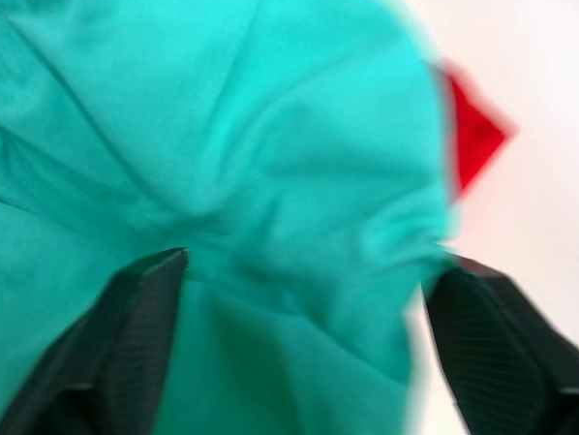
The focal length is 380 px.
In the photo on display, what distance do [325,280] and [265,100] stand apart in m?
0.049

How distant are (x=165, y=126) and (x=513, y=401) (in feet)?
0.310

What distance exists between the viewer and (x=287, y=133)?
9.8 centimetres

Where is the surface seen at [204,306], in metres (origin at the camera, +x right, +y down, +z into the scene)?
(-0.023, 0.024, 0.103)

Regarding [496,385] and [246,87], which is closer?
[496,385]

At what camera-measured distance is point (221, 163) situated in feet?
0.320

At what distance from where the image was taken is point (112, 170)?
100 mm

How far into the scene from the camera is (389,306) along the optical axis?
0.088m

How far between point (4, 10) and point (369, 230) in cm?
11.6

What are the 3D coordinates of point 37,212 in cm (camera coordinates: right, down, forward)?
(-7.1, -0.1, 10.5)

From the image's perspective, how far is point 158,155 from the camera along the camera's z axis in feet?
0.314

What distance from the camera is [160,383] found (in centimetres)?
8.0

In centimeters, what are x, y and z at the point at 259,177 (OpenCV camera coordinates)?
(-0.8, -1.0, 9.9)

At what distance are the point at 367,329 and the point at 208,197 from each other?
0.051 m

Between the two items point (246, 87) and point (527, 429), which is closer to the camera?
point (527, 429)

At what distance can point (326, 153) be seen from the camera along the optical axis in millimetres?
97

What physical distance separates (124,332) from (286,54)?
0.256 feet

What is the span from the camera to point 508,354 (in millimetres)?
67

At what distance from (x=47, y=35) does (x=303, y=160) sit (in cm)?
7.4

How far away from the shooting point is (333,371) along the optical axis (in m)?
0.088
